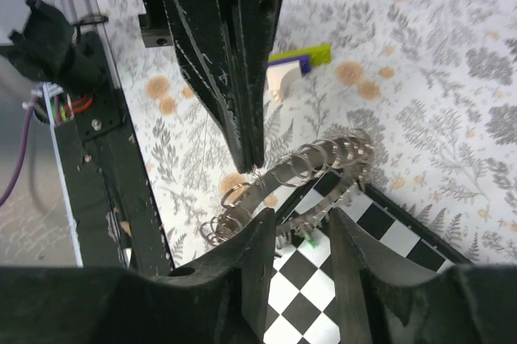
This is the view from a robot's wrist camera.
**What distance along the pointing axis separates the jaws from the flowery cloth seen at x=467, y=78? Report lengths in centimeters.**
30.8

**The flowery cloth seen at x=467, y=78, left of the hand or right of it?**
right

